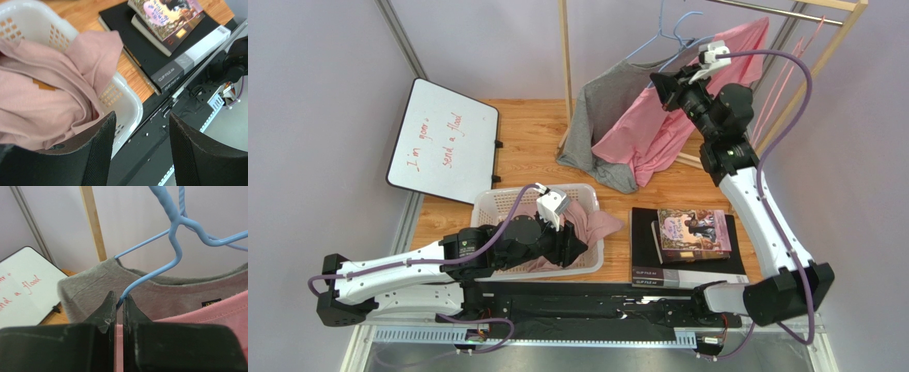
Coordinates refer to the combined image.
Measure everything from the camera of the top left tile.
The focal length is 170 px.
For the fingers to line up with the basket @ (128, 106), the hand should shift 24mm to the left.
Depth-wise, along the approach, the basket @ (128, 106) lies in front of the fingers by 89mm.
